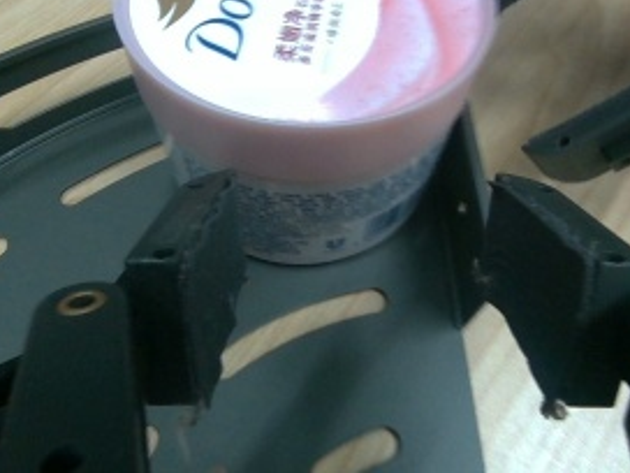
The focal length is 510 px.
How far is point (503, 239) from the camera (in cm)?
9.6
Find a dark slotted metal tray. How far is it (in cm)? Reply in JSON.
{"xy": [369, 374], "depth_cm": 14.6}
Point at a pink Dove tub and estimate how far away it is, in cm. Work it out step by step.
Pixel: (304, 24)
Opposite edges: (140, 90), (466, 90)
Size in the image = 466 - 140 = 326 px
Physical size ≈ 7.7 cm
Depth = focal length * physical size / size in the image = 510 * 7.7 / 326 = 12.0 cm
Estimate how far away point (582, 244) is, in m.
0.075
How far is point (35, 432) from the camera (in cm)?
4.9
